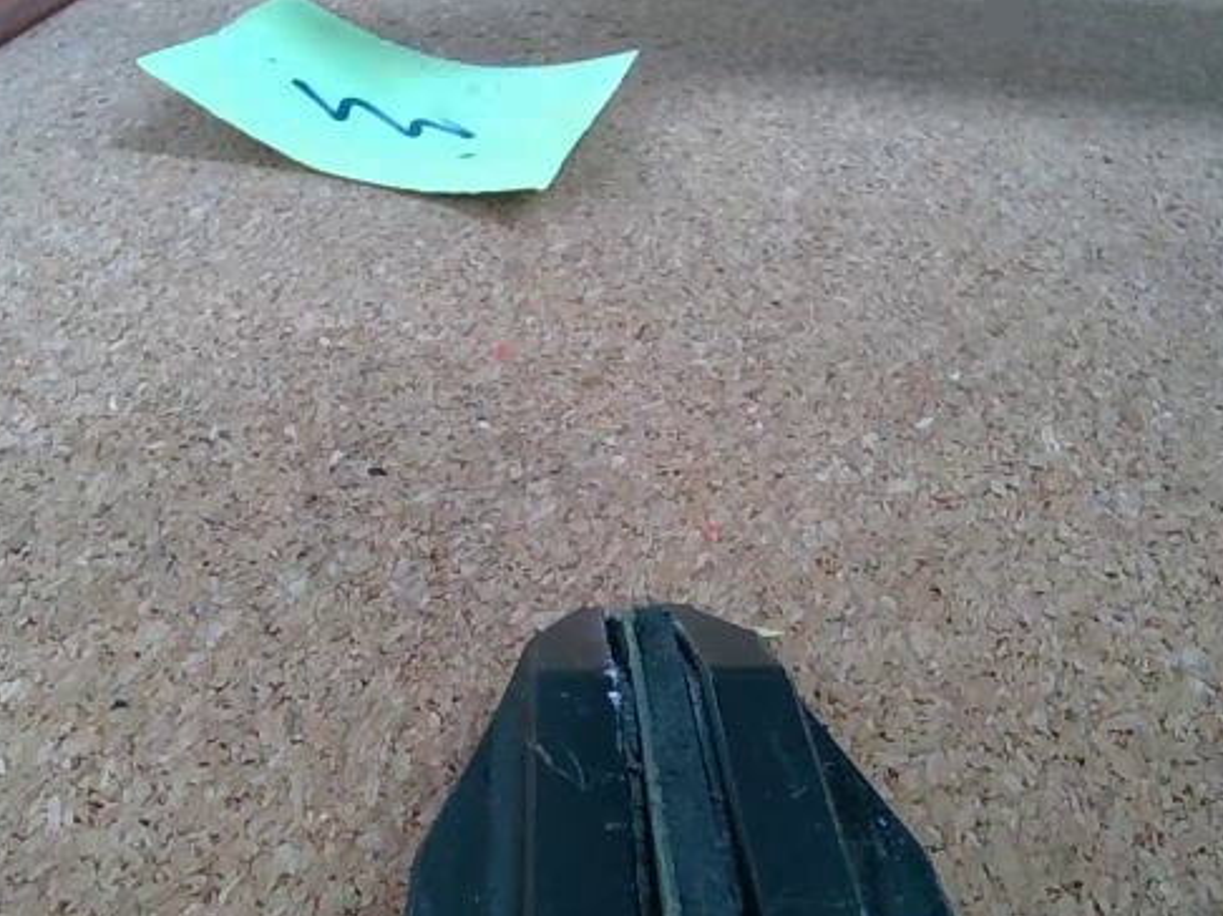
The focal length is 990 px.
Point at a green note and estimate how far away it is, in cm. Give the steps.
Position in the image: (358, 106)
Endpoints: (151, 55), (582, 133)
Size in pixels = sqrt((582 - 151)^2 + (133 - 55)^2) = 438 px
Actual size ≈ 8.4 cm
Distance from the camera = focal length * actual size / size in pixels = 990 * 8.4 / 438 = 19.0 cm
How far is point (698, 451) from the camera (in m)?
0.132
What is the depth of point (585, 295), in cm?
15.5
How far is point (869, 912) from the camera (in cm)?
6.2
